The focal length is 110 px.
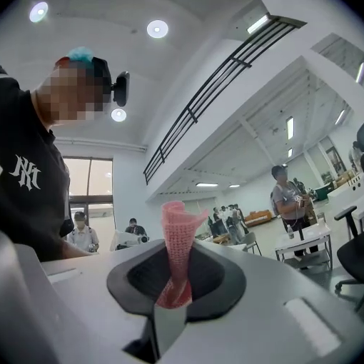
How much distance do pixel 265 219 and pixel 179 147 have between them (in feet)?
18.76

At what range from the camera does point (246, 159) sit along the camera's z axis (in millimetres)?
3525

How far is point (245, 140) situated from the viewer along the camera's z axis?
2527mm

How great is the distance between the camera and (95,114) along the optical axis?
2.79 metres

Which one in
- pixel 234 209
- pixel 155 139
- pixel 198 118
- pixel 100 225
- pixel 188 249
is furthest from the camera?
pixel 234 209

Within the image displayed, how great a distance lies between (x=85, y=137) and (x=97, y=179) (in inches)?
76.00

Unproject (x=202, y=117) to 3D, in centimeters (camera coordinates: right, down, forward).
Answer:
(40.1, -126.3, 193.0)

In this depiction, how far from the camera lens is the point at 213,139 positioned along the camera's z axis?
192.7cm

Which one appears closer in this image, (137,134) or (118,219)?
(118,219)

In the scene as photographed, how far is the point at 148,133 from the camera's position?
13.728ft

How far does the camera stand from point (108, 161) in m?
3.99

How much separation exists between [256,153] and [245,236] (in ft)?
8.88

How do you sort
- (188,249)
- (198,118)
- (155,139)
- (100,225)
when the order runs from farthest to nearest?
(155,139)
(100,225)
(198,118)
(188,249)

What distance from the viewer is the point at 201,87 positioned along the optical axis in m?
2.10

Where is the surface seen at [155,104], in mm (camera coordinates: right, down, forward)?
(-890, -2712, 3269)

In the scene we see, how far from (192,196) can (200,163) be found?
2.71 metres

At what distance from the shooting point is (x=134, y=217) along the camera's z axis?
3442mm

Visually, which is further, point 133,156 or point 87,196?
point 133,156

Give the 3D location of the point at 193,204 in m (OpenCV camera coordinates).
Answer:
(0.553, 1.087, 5.308)

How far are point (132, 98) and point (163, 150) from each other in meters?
2.06

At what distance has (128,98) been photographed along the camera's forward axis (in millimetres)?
2792

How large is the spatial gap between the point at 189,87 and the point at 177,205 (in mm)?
3726

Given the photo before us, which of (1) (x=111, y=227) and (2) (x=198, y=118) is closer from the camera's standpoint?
(2) (x=198, y=118)
